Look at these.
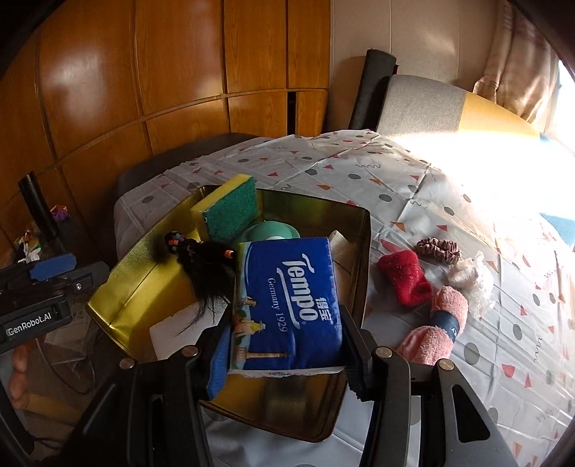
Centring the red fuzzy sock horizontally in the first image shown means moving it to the left.
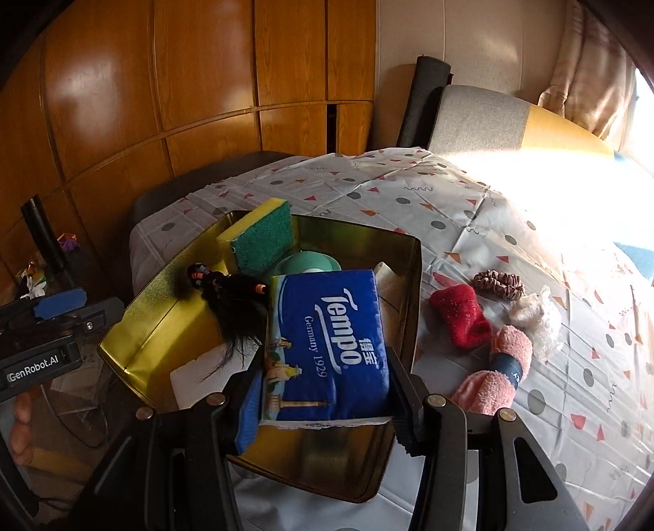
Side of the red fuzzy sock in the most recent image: right.
